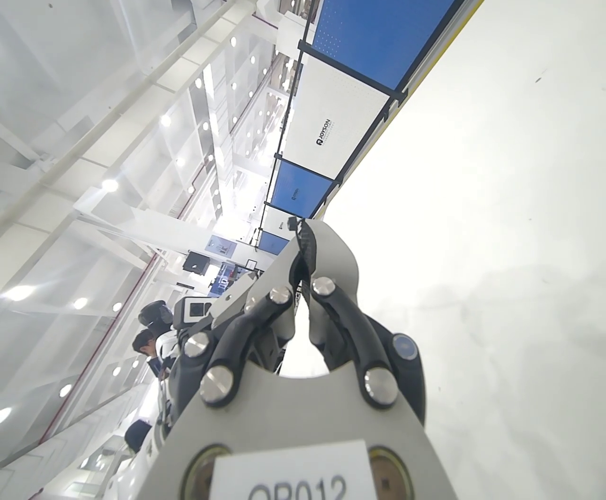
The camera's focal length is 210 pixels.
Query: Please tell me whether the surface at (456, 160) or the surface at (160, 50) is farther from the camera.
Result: The farther one is the surface at (160, 50).
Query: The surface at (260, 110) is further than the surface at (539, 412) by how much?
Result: Depth difference is 5.66 meters.
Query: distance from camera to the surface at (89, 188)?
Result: Around 2.90 meters.
